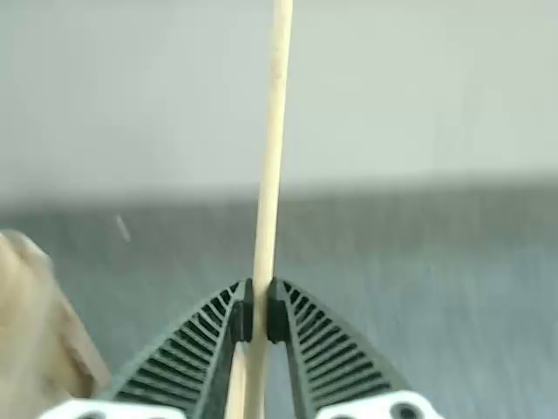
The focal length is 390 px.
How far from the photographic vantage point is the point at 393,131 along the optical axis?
0.45 metres

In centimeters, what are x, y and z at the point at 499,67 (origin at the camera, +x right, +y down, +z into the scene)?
(22.3, -15.1, 41.9)

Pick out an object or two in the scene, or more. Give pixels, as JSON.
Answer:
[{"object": "single chopstick", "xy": [272, 148]}]

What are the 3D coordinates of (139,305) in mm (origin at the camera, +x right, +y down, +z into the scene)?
(-136, 86, 358)

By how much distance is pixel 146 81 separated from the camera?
0.40 metres

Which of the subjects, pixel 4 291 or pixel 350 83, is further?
pixel 350 83

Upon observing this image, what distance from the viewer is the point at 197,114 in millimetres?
425

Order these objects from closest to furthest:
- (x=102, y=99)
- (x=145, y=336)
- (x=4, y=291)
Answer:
1. (x=4, y=291)
2. (x=145, y=336)
3. (x=102, y=99)

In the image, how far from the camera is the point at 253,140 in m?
0.45

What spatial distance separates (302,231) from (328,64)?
0.17 m

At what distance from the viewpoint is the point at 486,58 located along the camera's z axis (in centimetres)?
41.1

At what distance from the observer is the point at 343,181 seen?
48.9cm

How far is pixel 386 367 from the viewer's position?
0.09 m

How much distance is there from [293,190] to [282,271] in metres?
0.12

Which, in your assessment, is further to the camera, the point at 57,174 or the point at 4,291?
the point at 57,174

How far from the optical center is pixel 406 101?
1.423 feet

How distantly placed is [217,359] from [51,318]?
16.3cm

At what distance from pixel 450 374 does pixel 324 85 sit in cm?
29.5
